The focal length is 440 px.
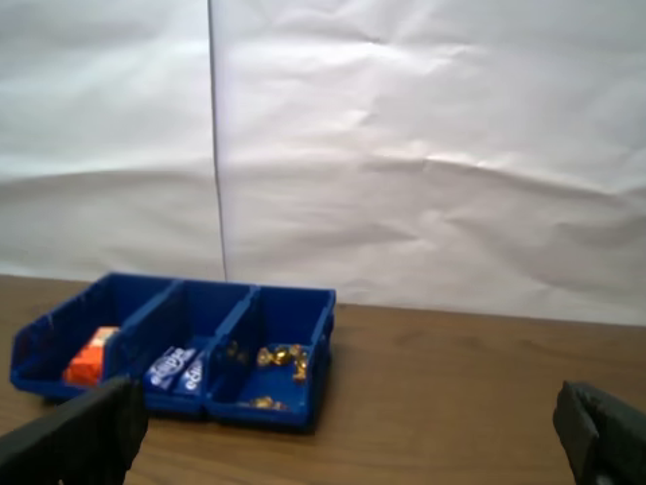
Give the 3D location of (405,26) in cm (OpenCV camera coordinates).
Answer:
(10.3, -26.6, 53.6)

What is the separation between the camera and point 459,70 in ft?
1.761

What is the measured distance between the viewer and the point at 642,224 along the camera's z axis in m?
0.548

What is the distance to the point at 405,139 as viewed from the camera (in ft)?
1.867

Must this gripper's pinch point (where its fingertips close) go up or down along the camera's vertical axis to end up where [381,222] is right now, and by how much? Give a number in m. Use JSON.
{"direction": "up", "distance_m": 0.058}

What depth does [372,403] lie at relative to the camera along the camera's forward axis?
18.01 inches

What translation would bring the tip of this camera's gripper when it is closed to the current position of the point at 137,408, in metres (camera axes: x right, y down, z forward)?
(-0.047, 0.004, -0.002)

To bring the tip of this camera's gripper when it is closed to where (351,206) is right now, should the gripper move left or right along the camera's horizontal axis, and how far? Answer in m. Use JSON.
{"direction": "right", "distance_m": 0.033}

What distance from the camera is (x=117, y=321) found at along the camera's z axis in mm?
582

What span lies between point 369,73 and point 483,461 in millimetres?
455

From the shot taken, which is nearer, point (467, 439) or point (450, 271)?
point (467, 439)

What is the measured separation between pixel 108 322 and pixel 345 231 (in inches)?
12.78

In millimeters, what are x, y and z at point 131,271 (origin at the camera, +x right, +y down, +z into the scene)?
(-304, 46, 725)

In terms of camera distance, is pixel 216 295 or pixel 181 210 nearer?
pixel 216 295

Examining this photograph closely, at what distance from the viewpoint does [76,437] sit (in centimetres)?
7.6

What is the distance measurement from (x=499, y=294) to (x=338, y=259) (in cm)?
23.7

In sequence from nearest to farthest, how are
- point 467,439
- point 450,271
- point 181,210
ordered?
point 467,439 < point 450,271 < point 181,210

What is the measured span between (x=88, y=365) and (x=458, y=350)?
0.418 meters

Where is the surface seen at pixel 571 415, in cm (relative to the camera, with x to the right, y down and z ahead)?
(5.3, 3.7, 8.9)

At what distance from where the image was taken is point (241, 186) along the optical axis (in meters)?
0.635

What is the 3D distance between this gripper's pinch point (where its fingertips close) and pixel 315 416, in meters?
0.373

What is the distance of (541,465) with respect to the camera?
0.377 meters

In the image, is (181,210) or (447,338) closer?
(447,338)

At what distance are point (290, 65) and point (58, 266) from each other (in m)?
0.509

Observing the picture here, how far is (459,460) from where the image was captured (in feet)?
1.265

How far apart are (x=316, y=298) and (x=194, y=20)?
1.284ft

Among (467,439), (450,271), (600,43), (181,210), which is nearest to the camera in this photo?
(467,439)
